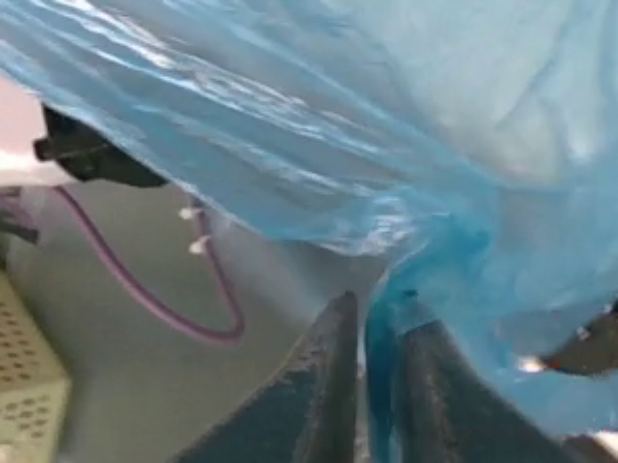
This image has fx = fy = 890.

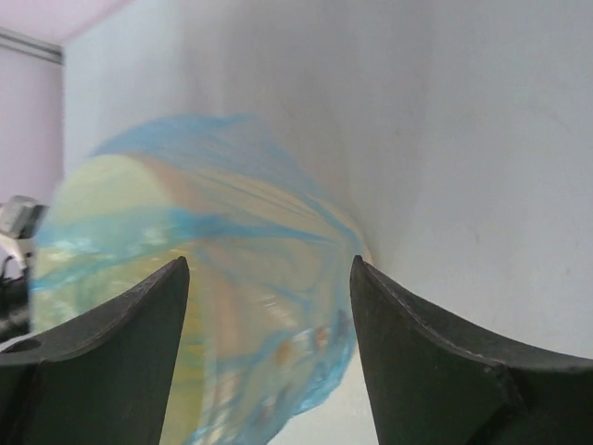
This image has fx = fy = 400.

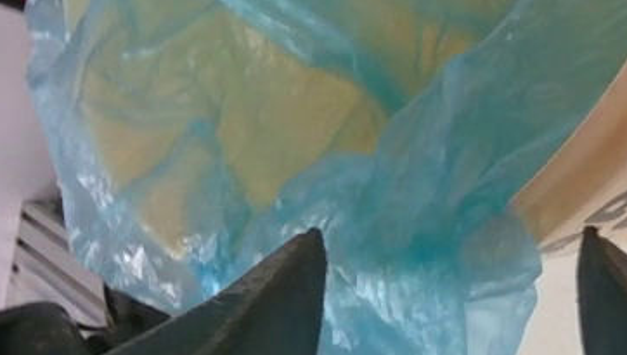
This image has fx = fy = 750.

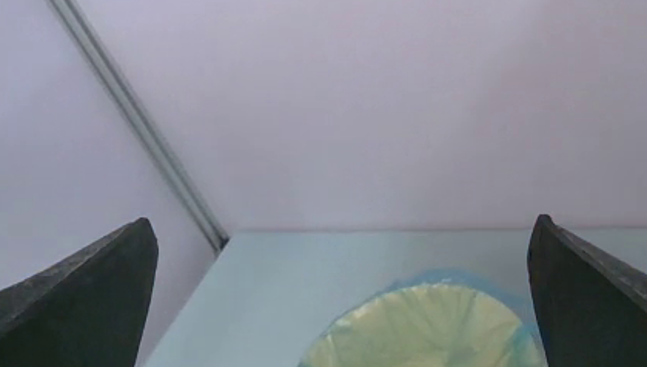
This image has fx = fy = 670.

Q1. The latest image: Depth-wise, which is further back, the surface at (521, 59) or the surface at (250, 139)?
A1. surface at (250, 139)

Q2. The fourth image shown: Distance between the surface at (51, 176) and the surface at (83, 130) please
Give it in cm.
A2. 9.9

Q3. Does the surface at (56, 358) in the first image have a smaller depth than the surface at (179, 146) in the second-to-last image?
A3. No

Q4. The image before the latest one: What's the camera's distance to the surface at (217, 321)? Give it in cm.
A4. 10.1

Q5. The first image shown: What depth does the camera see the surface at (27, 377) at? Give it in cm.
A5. 79.2

